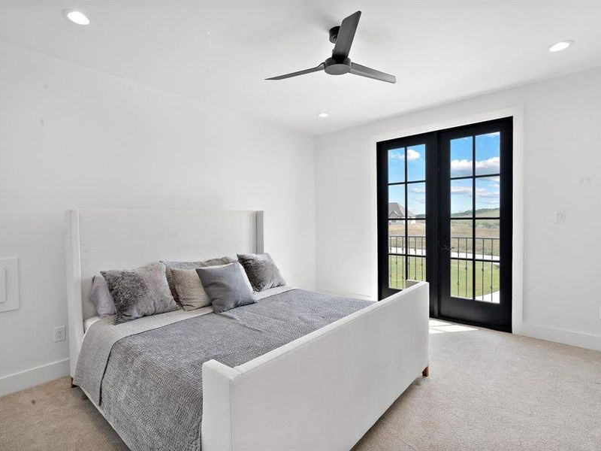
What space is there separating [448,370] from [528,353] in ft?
2.90

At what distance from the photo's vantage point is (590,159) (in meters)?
3.02

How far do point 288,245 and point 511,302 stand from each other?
2714 mm

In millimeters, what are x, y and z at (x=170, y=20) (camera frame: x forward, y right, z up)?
(2110, -842, 1327)

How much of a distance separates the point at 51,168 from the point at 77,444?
6.48 feet

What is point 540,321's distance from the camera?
3312mm

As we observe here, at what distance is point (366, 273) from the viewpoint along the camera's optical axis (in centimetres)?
459

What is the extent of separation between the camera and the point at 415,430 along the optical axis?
1.93 metres

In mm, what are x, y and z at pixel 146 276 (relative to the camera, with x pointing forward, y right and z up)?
(2486, -1177, -393)

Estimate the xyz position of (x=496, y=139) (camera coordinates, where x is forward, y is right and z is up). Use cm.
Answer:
(359, 213, 93)

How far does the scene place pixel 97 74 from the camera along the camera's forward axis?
110 inches

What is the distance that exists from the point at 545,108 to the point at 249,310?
339 centimetres

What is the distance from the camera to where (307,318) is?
2.33m

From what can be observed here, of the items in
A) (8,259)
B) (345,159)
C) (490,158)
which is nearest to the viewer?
(8,259)

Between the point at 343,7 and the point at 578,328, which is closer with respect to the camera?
the point at 343,7

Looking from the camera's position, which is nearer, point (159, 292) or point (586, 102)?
point (159, 292)

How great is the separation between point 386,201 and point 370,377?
9.88ft

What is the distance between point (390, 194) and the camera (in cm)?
445

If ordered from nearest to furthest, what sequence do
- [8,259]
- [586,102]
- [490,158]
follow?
1. [8,259]
2. [586,102]
3. [490,158]

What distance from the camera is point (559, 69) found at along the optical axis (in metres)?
2.98

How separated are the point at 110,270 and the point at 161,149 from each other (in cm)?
131

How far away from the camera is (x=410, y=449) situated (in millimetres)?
1775

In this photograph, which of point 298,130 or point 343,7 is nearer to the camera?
point 343,7
